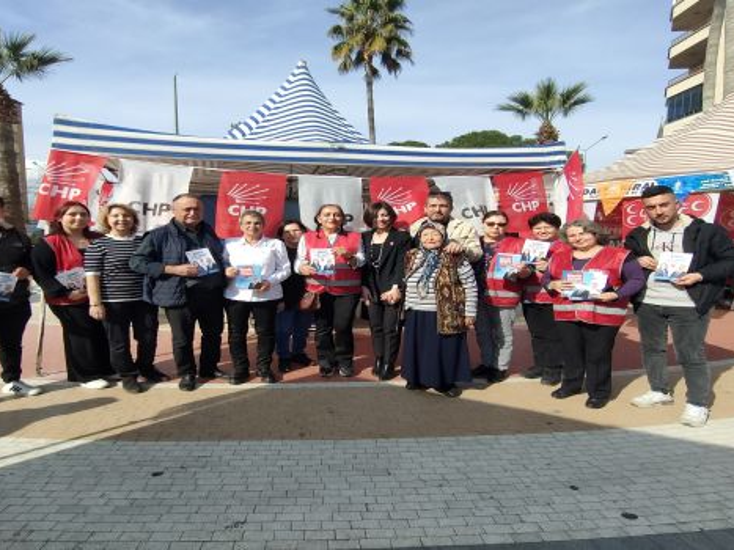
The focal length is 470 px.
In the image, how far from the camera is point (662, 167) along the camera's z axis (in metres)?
8.29

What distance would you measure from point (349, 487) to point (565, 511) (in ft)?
4.06

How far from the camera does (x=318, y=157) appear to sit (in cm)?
802

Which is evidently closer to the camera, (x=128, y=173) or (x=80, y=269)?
(x=80, y=269)

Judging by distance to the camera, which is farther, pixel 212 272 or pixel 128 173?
pixel 128 173

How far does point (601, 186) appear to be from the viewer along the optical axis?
28.8ft

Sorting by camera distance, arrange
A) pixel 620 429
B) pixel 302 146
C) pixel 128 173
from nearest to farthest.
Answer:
pixel 620 429, pixel 128 173, pixel 302 146

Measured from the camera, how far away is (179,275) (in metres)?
4.22

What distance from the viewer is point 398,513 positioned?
106 inches

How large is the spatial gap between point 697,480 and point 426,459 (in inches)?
66.1

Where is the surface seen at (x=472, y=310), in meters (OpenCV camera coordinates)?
(0.96, 0.33, 4.47)

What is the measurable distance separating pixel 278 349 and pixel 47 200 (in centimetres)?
356

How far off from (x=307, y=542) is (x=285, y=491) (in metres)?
0.51

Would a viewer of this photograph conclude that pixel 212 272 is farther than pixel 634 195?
No

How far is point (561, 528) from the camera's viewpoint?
2.63 metres

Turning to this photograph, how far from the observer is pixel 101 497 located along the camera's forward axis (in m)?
2.69

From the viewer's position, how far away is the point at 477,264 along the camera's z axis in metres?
4.88

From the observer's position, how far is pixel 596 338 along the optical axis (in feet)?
14.5

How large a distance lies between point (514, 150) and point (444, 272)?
5.48 m

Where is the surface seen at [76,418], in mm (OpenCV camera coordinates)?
(-2509, 1240, 3830)

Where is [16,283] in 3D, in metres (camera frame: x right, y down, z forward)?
(-3.20, 0.08, 4.00)

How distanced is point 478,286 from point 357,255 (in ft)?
4.29

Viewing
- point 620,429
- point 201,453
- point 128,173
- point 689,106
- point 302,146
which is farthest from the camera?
point 689,106
